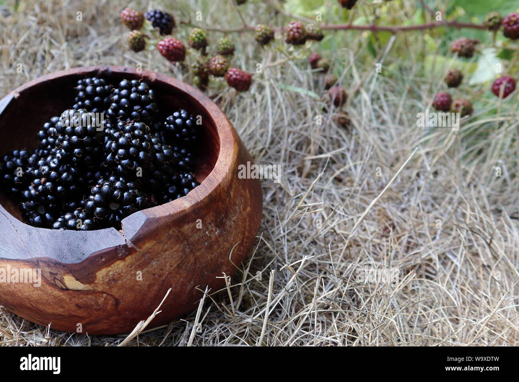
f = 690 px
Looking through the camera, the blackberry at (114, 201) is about 0.26m away.
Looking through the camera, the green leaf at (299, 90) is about 0.36m away.
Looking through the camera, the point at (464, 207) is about 0.33m away.
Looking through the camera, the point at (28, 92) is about 0.30m away.
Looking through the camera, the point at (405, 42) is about 0.39m away.
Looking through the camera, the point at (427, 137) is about 0.35m away.
